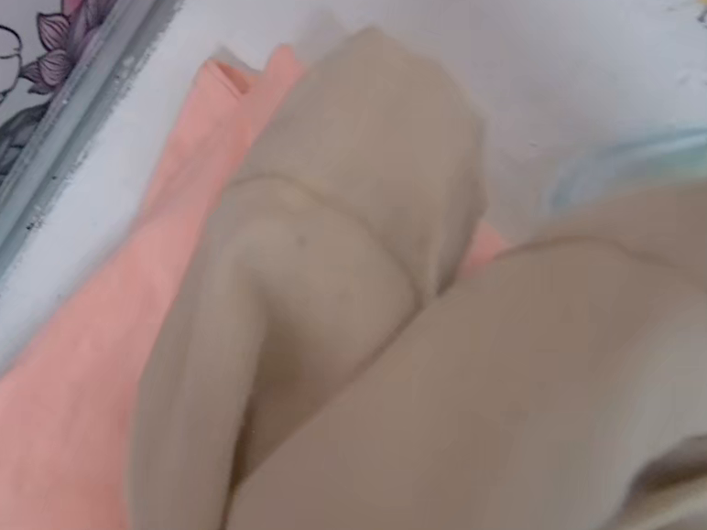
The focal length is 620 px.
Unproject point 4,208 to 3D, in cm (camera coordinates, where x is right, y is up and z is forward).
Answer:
(-17.0, 2.6, 27.3)

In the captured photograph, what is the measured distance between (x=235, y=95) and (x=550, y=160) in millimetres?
125

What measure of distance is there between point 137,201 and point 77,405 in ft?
0.264

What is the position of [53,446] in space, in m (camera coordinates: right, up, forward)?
(-0.106, -0.060, 0.199)

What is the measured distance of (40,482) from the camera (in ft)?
0.650

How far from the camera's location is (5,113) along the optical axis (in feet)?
0.812

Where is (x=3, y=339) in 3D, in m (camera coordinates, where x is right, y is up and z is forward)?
(-0.142, -0.028, 0.226)

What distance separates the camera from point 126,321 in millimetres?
207

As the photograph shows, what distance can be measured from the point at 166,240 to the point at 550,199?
0.491ft

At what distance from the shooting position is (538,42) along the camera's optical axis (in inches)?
10.64

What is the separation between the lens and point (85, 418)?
20.2 centimetres

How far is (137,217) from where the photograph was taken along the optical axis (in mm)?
237

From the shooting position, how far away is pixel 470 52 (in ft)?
0.873

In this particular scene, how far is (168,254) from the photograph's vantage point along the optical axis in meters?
0.210

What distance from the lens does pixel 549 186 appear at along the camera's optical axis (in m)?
0.264
